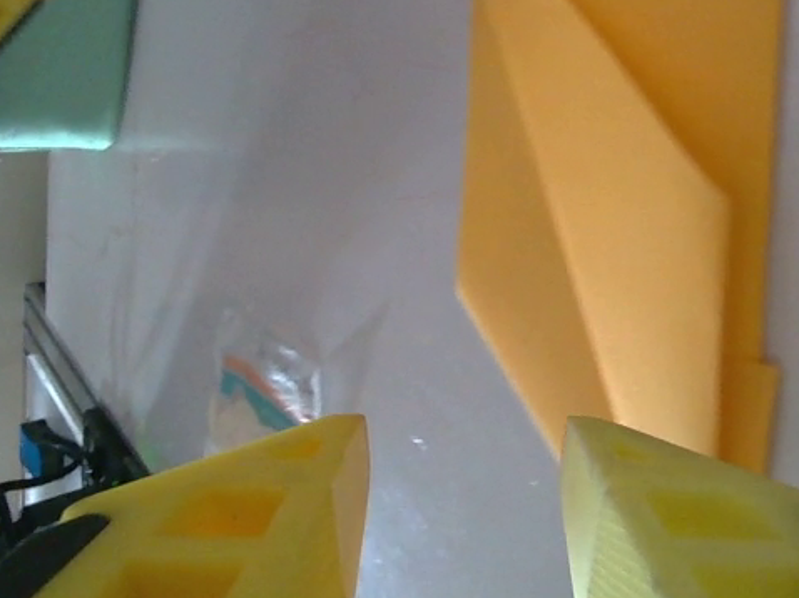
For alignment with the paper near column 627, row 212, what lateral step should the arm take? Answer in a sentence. The left/right displacement of the paper near column 627, row 212 relative to the tool tip is 0.042m right.
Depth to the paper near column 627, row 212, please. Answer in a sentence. The picture puts the paper near column 627, row 212 at a depth of 0.168m.
